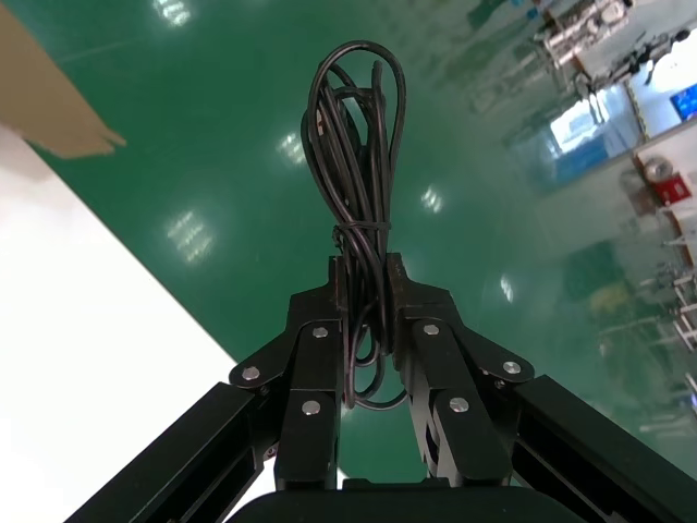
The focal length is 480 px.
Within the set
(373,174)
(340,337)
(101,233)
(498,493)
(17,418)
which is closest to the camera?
(498,493)

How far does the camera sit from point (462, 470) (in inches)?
2.97

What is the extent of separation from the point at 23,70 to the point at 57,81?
4.6 cm

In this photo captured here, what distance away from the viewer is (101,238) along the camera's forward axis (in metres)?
0.421

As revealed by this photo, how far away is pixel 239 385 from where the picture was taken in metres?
0.098

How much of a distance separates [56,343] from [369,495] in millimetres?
378

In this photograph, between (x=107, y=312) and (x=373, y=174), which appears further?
(x=107, y=312)

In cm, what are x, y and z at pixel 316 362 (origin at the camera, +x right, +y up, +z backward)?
(-0.7, -2.2, -10.4)

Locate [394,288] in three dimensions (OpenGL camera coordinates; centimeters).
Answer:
(1.3, -0.8, -13.8)

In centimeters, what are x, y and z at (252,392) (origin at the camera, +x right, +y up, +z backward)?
(-2.0, -2.7, -9.6)

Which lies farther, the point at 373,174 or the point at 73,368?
the point at 73,368

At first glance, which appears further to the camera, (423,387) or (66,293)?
(66,293)

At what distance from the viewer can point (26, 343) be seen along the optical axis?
0.349 m

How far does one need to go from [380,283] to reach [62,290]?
1.117 ft

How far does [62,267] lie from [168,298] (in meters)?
0.094

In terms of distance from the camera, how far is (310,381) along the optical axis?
9.7cm

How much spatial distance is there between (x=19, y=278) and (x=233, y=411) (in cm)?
36.0

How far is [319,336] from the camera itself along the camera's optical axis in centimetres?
11.5

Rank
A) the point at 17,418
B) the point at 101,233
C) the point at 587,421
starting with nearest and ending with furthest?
the point at 587,421 < the point at 17,418 < the point at 101,233

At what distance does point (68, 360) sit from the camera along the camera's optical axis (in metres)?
0.365

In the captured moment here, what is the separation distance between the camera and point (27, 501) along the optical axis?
314mm

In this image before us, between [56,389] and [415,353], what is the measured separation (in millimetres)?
348

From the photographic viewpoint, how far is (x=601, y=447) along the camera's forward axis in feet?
0.266
